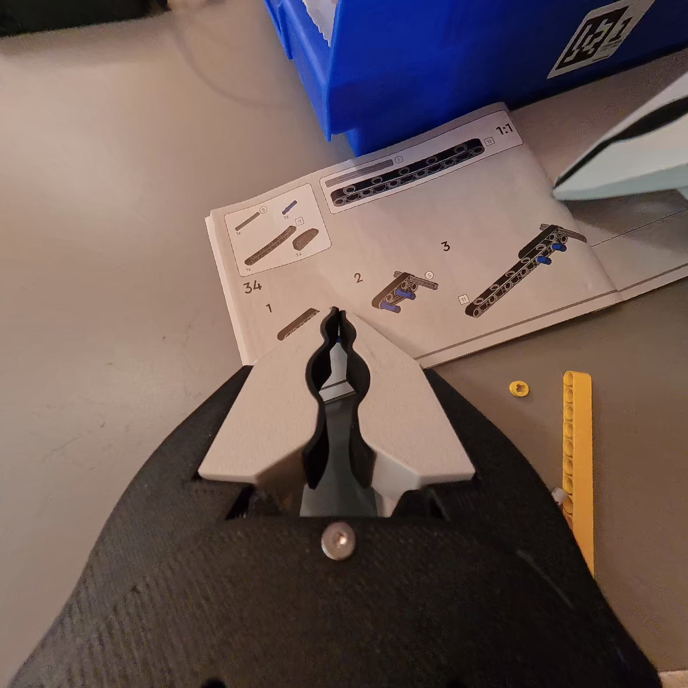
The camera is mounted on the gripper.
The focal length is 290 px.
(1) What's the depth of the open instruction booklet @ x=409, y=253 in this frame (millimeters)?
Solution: The open instruction booklet @ x=409, y=253 sits about 156 mm away.
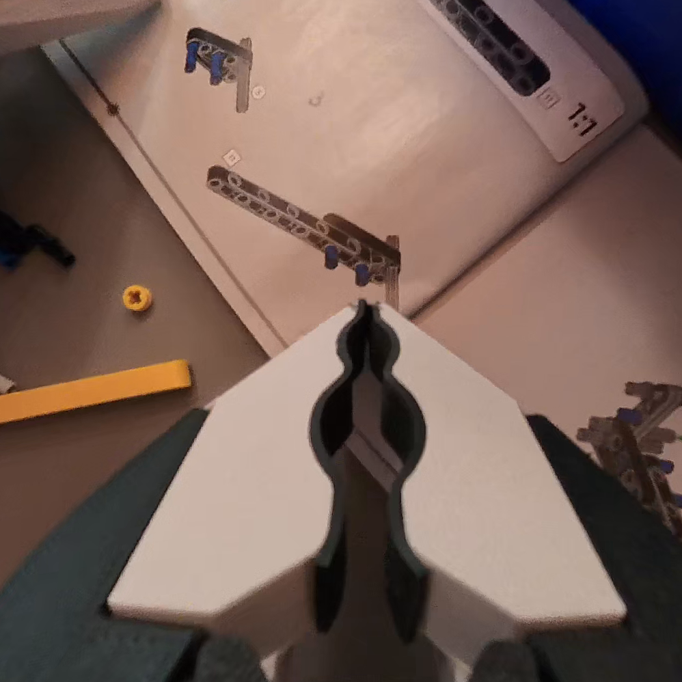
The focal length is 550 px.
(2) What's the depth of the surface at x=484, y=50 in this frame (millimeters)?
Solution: The surface at x=484, y=50 sits about 160 mm away.
